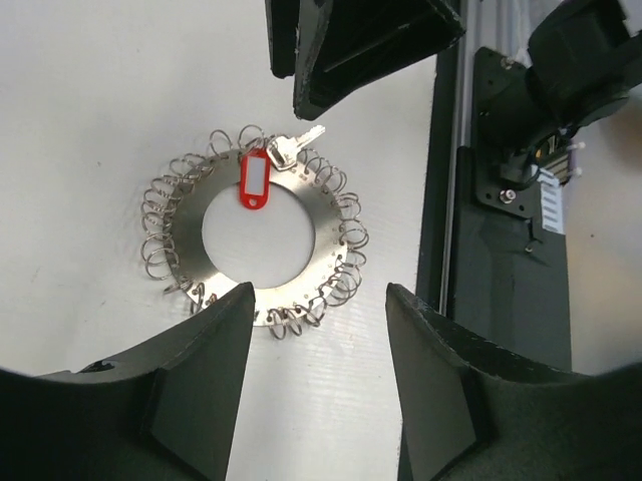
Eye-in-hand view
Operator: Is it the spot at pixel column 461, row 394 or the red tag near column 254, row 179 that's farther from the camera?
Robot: the red tag near column 254, row 179
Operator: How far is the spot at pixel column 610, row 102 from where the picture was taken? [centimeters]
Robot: 29.8 centimeters
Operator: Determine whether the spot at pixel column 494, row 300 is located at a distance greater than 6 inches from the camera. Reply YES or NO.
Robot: YES
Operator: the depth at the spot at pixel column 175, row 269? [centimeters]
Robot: 27.2 centimeters
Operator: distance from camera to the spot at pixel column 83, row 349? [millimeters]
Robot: 242 millimeters
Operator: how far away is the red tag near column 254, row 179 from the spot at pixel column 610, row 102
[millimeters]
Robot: 280 millimeters
